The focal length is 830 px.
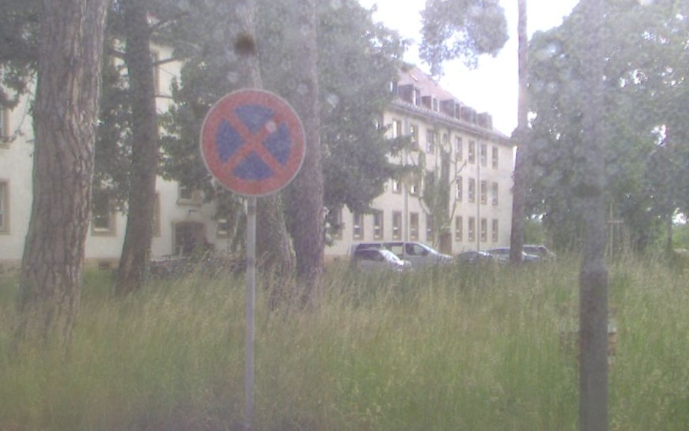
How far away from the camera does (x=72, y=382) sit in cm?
581

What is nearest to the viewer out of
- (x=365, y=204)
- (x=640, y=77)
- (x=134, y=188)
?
(x=134, y=188)

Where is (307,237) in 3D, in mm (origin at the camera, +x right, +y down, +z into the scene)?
(-582, 333, 12930)

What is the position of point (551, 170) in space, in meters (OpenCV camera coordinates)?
(11.61, -2.40, 46.66)

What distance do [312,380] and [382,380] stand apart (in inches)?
16.9

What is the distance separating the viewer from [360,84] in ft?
106

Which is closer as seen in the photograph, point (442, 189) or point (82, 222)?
point (82, 222)

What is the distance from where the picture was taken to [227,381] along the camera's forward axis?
5594 mm

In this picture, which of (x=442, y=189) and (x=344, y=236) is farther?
(x=442, y=189)

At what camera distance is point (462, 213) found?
7514cm

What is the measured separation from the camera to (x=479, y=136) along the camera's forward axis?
78.4 metres

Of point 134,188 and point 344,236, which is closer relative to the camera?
point 134,188

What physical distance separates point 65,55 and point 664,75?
5259 cm

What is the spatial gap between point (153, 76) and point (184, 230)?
88.7 ft

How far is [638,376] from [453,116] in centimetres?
7225

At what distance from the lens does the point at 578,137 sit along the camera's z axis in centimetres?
4772

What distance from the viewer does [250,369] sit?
5895mm

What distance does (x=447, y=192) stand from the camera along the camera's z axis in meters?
72.2

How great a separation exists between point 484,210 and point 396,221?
17209 millimetres

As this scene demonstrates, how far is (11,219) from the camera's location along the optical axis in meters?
34.7

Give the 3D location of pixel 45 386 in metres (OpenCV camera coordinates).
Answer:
(-2.13, 1.17, 5.82)

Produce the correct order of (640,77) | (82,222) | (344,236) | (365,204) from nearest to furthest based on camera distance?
(82,222) → (365,204) → (640,77) → (344,236)

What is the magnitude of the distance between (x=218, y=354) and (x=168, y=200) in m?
38.4
